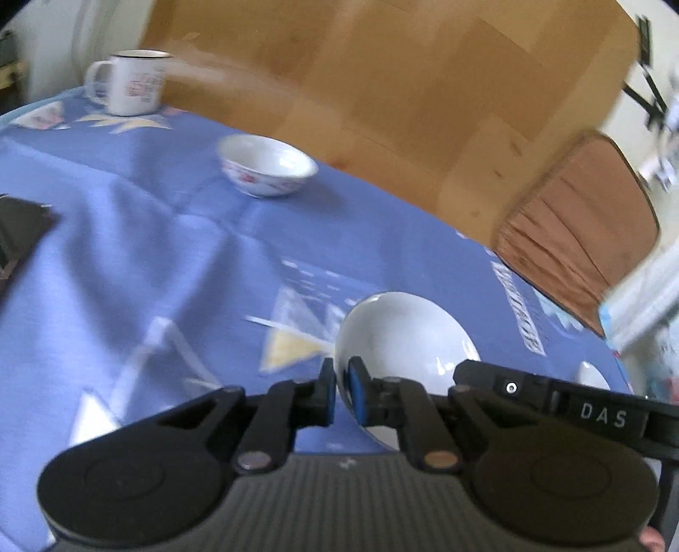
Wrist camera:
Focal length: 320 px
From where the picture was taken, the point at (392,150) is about 44.4 centimeters away.
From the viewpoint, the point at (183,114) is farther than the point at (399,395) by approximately 24.1 centimeters.
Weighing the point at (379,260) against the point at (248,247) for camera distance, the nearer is the point at (248,247).
